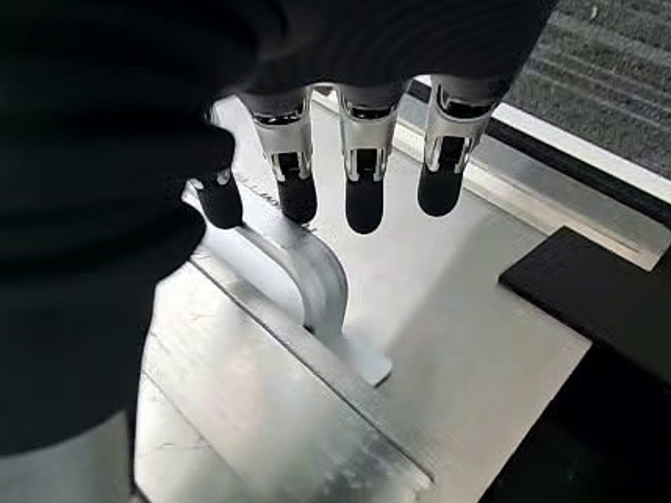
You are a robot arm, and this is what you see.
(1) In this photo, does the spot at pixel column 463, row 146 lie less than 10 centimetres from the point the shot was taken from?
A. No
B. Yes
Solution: A.
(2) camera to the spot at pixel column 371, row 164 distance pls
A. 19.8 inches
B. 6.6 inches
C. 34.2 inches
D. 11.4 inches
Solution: B.
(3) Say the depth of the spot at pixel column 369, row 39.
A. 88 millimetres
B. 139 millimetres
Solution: A.
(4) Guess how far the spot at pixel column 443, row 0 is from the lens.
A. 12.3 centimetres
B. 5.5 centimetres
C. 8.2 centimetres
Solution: C.
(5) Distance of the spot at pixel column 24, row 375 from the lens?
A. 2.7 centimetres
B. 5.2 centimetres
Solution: B.
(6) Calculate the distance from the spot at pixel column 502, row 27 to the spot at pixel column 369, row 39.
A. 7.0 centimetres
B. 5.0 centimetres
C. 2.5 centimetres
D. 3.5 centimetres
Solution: C.
